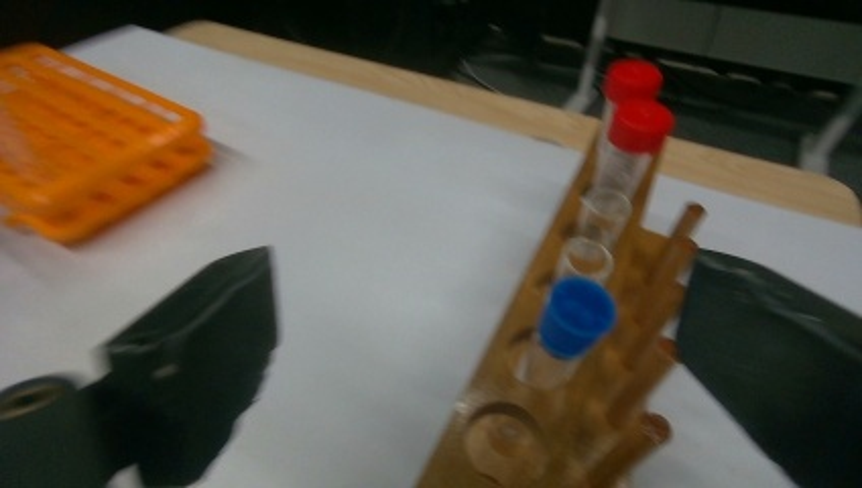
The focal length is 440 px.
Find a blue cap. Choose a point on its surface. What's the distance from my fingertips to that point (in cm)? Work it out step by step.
Where the fingertips would meet: pixel (465, 269), depth ≈ 11.2 cm
Blue cap: pixel (578, 318), depth ≈ 10.7 cm
Forward = object depth − fingertip depth = 10.7 − 11.2 = -0.5 cm
Right of the fingertips ≈ 2.7 cm
Down from the fingertips ≈ 1.2 cm
Distance = √(forward² + right² + down²) = √((-0.5)² + 2.7² + 1.2²) = 3.0 cm
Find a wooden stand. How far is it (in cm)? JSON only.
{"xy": [527, 438], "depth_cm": 12.4}
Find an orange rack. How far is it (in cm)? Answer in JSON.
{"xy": [102, 145], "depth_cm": 29.9}
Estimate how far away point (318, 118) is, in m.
0.409
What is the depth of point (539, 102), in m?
1.684
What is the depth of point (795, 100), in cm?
165.8
